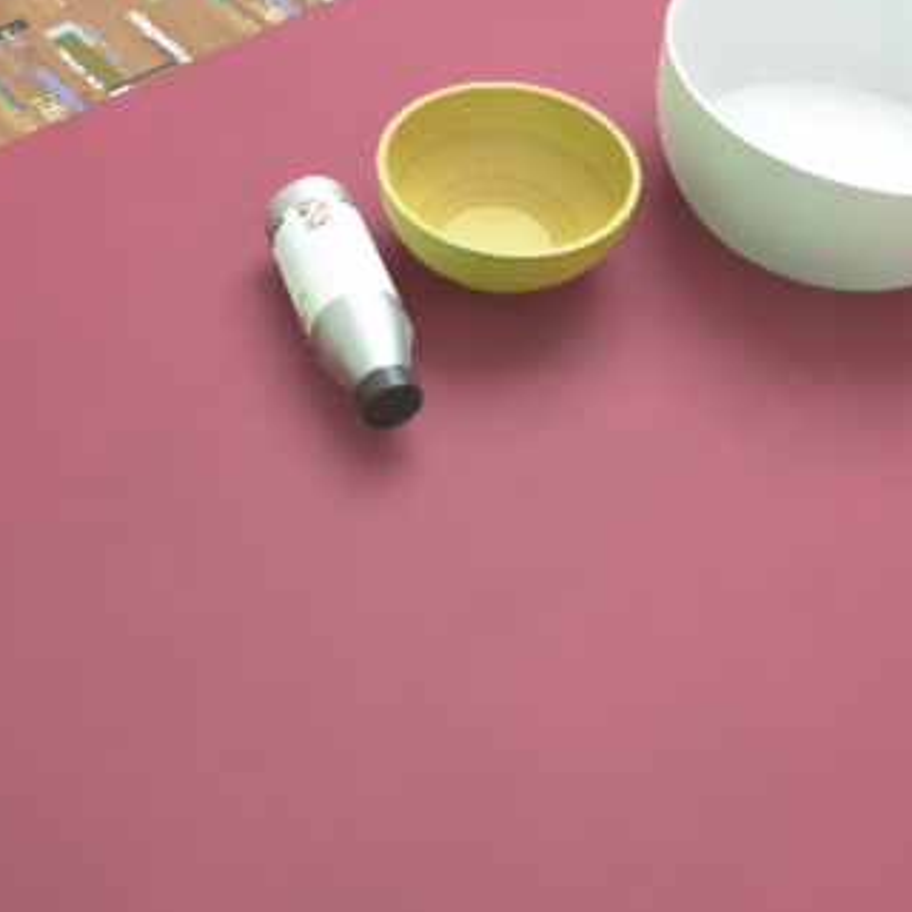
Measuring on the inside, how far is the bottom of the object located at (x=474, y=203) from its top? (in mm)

around 53 millimeters

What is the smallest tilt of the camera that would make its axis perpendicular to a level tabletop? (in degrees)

around 39°

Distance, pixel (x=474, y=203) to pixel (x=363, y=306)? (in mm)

around 142 millimeters

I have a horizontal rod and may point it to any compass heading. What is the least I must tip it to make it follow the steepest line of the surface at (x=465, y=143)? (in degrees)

around 57°

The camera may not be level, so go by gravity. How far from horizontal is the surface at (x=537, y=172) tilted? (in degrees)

around 46°

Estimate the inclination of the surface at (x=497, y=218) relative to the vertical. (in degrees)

around 87°

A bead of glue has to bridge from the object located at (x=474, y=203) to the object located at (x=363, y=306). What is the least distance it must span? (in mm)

around 13 millimeters

